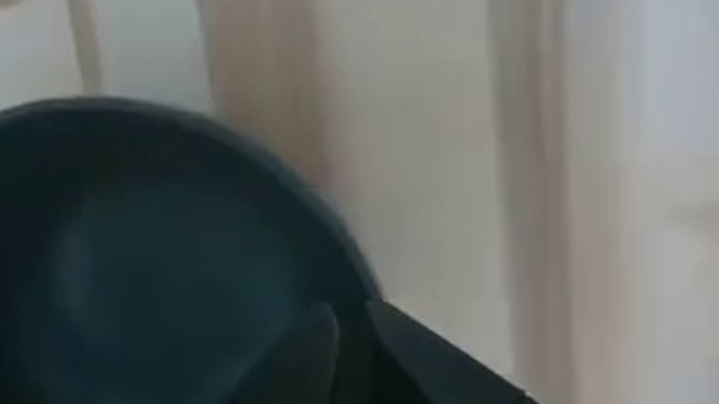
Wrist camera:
Question: What distance is pixel column 163, row 198 from the camera at?
A: 42.2 centimeters
B: 23.1 centimeters
Answer: B

Question: Pixel column 163, row 198 from pixel column 569, row 284, distance?
A: 29.6 centimeters
B: 13.5 centimeters
C: 2.8 centimeters
D: 6.2 centimeters
Answer: B

Question: How far does pixel column 713, row 219 lie from the point of view of this shot?
A: 5.9 centimeters
B: 12.1 centimeters
C: 24.9 centimeters
Answer: C

Question: Along the viewing direction, how far away is pixel column 569, row 284?
A: 97.9 centimeters
B: 191.1 centimeters
C: 50.2 centimeters
D: 25.7 centimeters
Answer: D

Question: Depth estimate for pixel column 105, row 314, please.
A: 24.7 centimeters
B: 36.0 centimeters
Answer: A

Question: What's the camera's distance to pixel column 669, row 319?
A: 25.8 centimeters
B: 45.4 centimeters
Answer: A

